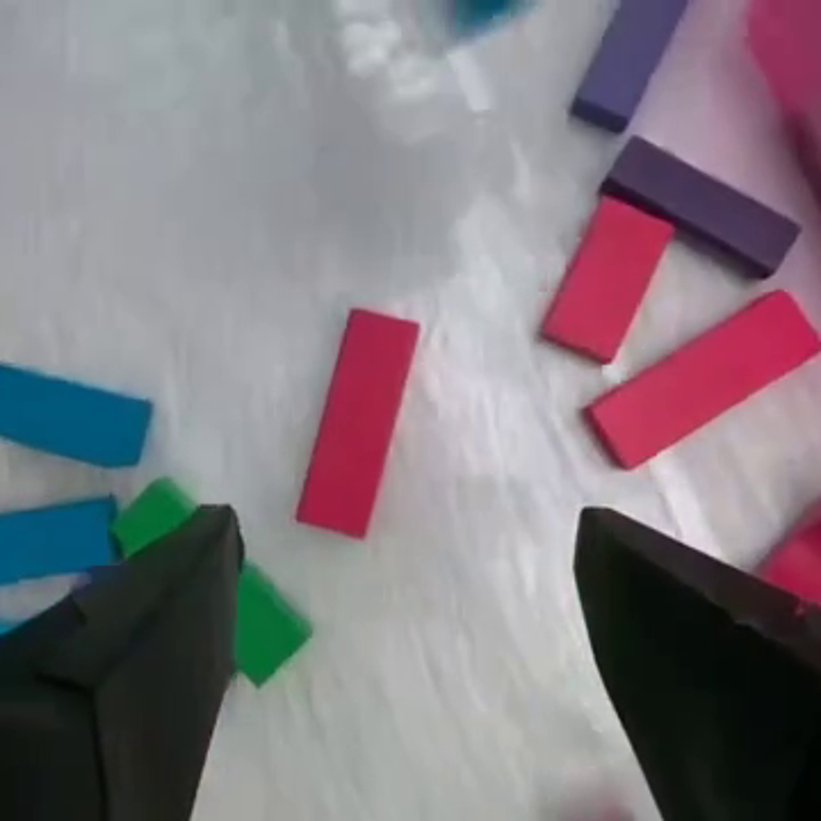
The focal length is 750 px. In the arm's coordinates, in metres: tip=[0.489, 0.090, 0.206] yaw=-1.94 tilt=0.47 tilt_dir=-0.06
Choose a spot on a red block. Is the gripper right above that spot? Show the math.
Red block: pixel (379, 340)
Going straight down, the gripper lands at: (445, 498)
Error right in the picture: about -0.025 m
Error up in the picture: about 0.063 m
Picture right, in the arm's axes = (cos(yaw), sin(yaw)) = (cos(-1.94), sin(-1.94)) = (-0.361, -0.933)
Picture up, in the arm's axes = (-sin(yaw), cos(yaw)) = (0.933, -0.361)
Move = error right * picture right + error up * picture up = -0.025 * (-0.361, -0.933) + 0.063 * (0.933, -0.361) = (0.068, 0.001) m
Target = tip + move = (0.489, 0.090) + (0.068, 0.001) = (0.557, 0.091) m
Length of the move = sqrt(0.068^2 + 0.001^2) = 0.068 m
Lined up (within 0.02 m)? 0.068 >= 0.02, so no
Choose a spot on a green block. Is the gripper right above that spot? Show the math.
Green block: pixel (160, 509)
Going straight down, the gripper lands at: (445, 498)
Error right in the picture: about -0.113 m
Error up in the picture: about -0.004 m
Picture right, in the arm's axes = (cos(yaw), sin(yaw)) = (cos(-1.94), sin(-1.94)) = (-0.361, -0.933)
Picture up, in the arm's axes = (-sin(yaw), cos(yaw)) = (0.933, -0.361)
Move = error right * picture right + error up * picture up = -0.113 * (-0.361, -0.933) + (-0.004) * (0.933, -0.361) = (0.037, 0.107) m
Target = tip + move = (0.489, 0.090) + (0.037, 0.107) = (0.526, 0.197) m
Length of the move = sqrt(0.037^2 + 0.107^2) = 0.113 m
Lined up (within 0.02 m)? 0.113 >= 0.02, so no
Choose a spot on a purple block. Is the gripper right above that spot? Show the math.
Purple block: pixel (653, 181)
Going straight down, the gripper lands at: (445, 498)
Error right in the picture: about 0.083 m
Error up in the picture: about 0.126 m
Picture right, in the arm's axes = (cos(yaw), sin(yaw)) = (cos(-1.94), sin(-1.94)) = (-0.361, -0.933)
Picture up, in the arm's axes = (-sin(yaw), cos(yaw)) = (0.933, -0.361)
Move = error right * picture right + error up * picture up = 0.083 * (-0.361, -0.933) + 0.126 * (0.933, -0.361) = (0.088, -0.123) m
Target = tip + move = (0.489, 0.090) + (0.088, -0.123) = (0.577, -0.033) m
Length of the move = sqrt(0.088^2 + (-0.123)^2) = 0.151 m
Lined up (within 0.02 m)? 0.151 >= 0.02, so no
